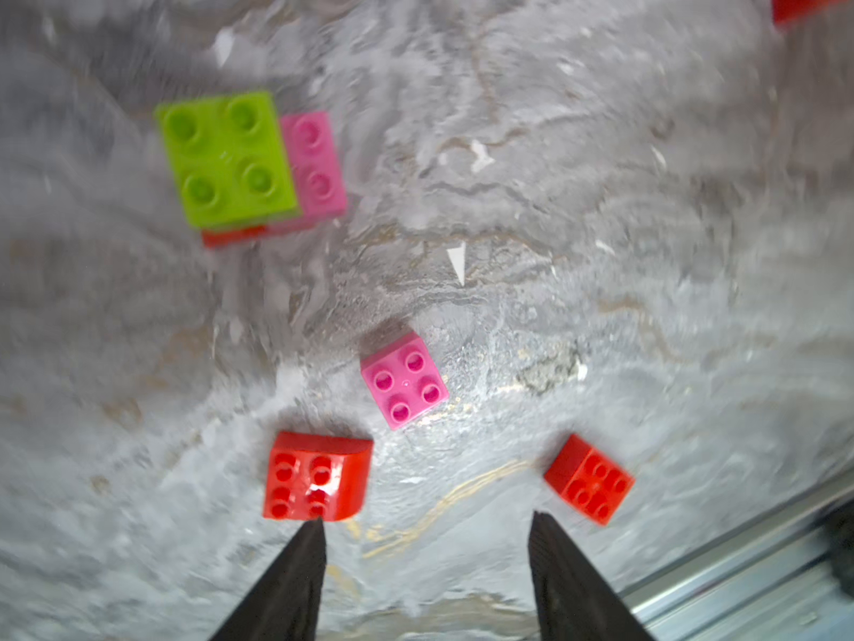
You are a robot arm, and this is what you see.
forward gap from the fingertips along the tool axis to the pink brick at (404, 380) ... 7.4 cm
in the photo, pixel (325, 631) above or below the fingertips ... Below
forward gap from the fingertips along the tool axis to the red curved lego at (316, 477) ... 5.2 cm
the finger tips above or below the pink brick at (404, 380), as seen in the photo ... Below
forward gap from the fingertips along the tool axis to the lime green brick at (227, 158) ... 5.2 cm
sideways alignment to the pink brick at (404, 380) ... Left by 1.1 cm
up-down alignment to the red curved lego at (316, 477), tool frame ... Down by 3.9 cm
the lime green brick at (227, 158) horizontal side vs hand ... Left
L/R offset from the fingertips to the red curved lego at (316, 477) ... Left by 5.0 cm
